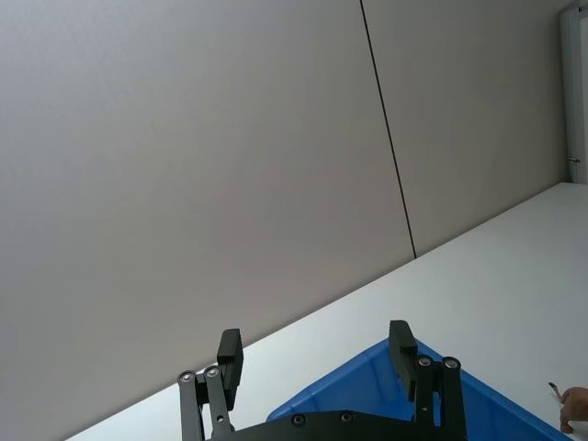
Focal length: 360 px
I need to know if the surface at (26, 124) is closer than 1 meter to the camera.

Yes

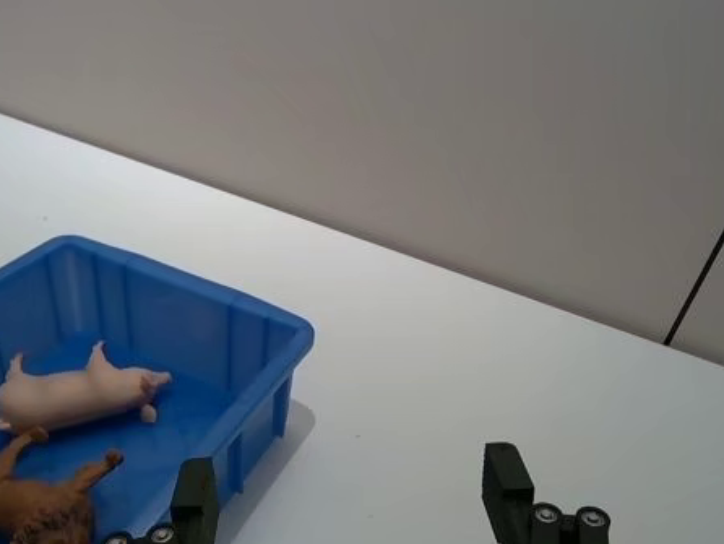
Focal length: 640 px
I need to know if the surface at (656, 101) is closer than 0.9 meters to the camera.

Yes

